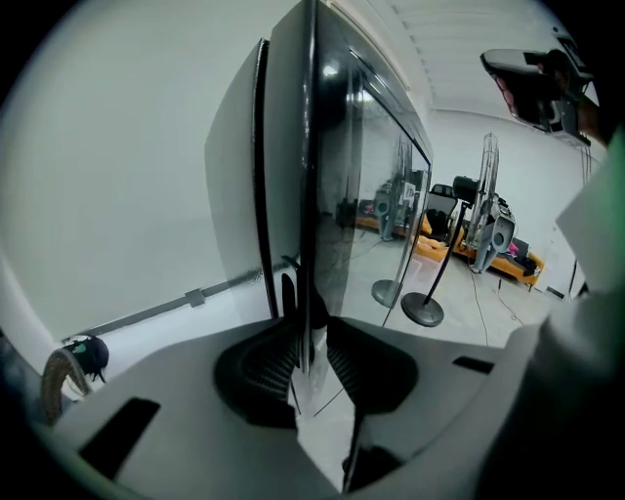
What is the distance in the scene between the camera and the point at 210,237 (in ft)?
1.913

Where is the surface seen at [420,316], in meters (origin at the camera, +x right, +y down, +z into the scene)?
(0.848, 0.548, 0.958)

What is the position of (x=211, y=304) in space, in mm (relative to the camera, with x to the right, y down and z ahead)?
(-525, 288, 638)

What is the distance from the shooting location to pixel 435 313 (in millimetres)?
964

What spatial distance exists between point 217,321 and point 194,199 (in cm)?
54.4

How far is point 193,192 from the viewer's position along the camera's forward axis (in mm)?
452

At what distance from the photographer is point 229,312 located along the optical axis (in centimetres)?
62.9

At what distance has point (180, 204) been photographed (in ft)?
1.406

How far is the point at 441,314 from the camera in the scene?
94.8cm

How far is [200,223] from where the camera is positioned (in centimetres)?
52.4

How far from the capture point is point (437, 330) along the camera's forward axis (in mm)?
865

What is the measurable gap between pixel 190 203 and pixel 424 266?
2.003 metres

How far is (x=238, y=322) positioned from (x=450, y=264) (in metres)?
2.729

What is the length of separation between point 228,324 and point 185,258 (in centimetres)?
35.5

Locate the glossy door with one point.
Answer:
[361,194]
